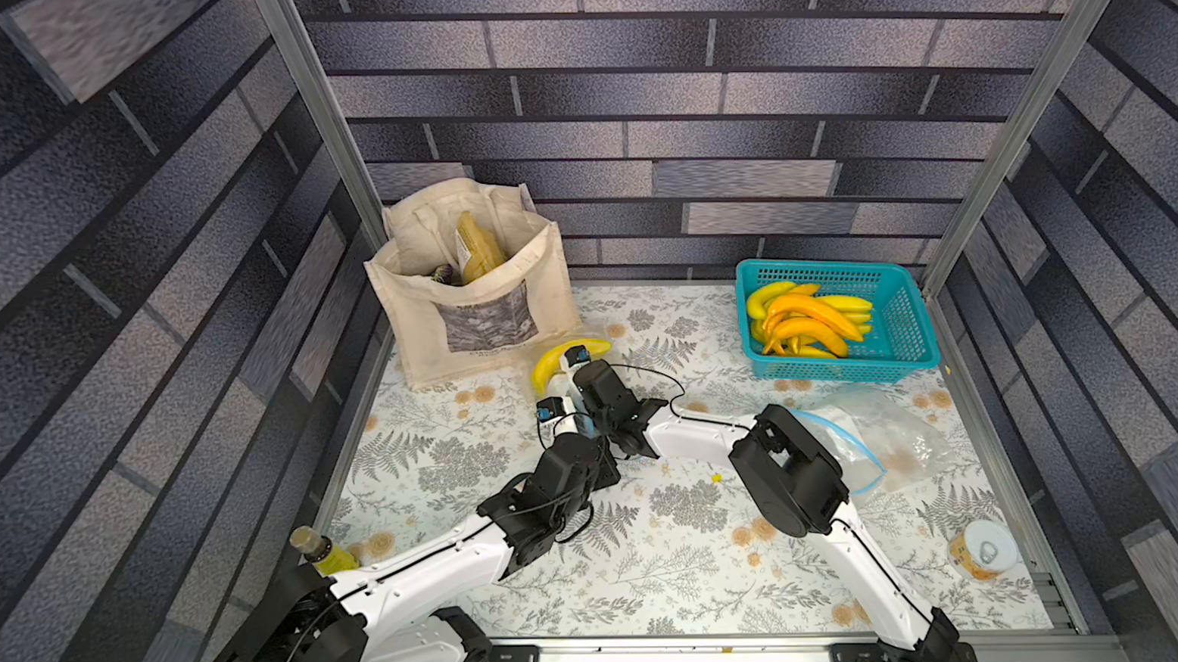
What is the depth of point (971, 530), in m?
0.828
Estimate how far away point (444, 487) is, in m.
0.932
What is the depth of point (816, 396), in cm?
105.6
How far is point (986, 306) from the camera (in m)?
1.078
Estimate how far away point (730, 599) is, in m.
0.822
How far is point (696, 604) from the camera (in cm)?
81.6
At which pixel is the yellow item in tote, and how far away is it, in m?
(486, 252), 0.956 m
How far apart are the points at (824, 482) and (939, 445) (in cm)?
46.8
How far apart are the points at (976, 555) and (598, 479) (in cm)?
56.8
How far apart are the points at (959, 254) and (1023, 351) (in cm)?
28.1
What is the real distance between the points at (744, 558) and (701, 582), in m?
0.078
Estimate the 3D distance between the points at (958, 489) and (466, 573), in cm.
80.8
